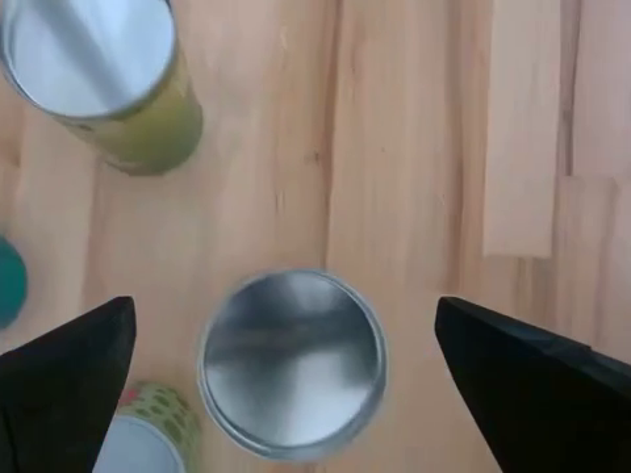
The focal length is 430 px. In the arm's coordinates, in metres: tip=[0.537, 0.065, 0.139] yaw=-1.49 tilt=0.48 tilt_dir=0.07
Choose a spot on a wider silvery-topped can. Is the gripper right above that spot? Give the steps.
Wider silvery-topped can: pixel (90, 53)
Going straight down, the gripper lands at: (282, 306)
Error right in the picture ~ -0.071 m
Error up in the picture ~ 0.093 m
Picture right, in the arm's axes = (cos(yaw), sin(yaw)) = (cos(-1.49), sin(-1.49)) = (0.081, -0.997)
Picture up, in the arm's axes = (-sin(yaw), cos(yaw)) = (0.997, 0.081)
Move = error right * picture right + error up * picture up = -0.071 * (0.081, -0.997) + 0.093 * (0.997, 0.081) = (0.087, 0.078) m
Goal = tip + move = (0.537, 0.065) + (0.087, 0.078) = (0.624, 0.143) m
Length of the move = sqrt(0.087**2 + 0.078**2) = 0.117 m
Lined up (within 0.02 m)? 0.117 >= 0.02, so no
